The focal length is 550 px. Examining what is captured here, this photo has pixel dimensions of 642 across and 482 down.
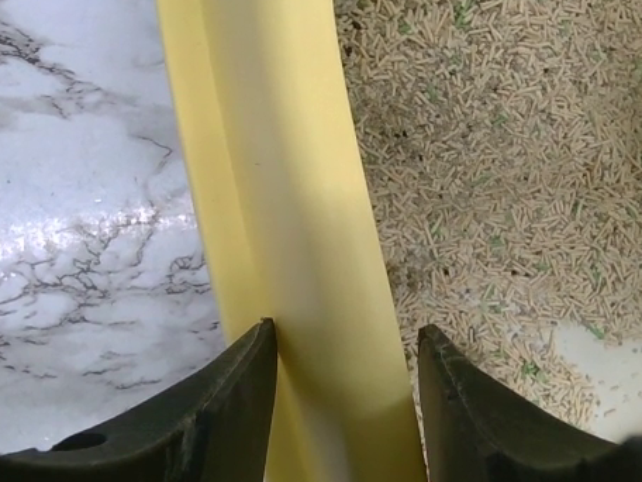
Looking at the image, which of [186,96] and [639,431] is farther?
[639,431]

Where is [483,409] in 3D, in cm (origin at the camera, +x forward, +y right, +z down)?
(8.4, 2.6, 2.7)

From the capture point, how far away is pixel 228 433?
101 millimetres

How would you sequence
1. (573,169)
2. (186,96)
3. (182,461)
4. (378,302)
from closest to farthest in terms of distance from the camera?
(182,461)
(378,302)
(186,96)
(573,169)

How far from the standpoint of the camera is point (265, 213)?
0.140 meters

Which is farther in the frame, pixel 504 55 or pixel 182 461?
pixel 504 55

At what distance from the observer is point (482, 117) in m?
0.240

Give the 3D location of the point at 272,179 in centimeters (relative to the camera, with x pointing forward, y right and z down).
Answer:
(13.2, -1.1, -1.4)

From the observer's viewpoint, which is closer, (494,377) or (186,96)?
(186,96)

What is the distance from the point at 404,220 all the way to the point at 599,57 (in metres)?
0.127

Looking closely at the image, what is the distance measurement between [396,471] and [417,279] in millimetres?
132

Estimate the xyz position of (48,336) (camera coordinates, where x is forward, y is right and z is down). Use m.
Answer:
(0.226, -0.108, 0.038)

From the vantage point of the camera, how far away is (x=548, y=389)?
0.824ft

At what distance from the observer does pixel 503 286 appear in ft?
0.811

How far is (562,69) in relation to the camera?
250 millimetres

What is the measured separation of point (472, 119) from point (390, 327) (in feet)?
0.499

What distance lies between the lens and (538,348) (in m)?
0.251

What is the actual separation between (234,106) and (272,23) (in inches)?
1.30

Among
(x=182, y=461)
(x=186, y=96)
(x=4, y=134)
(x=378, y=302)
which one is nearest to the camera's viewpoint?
(x=182, y=461)

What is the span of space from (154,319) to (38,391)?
51 millimetres

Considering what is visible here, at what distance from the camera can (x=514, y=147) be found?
0.244m

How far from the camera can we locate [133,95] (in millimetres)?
236

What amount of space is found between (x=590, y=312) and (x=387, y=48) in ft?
0.515
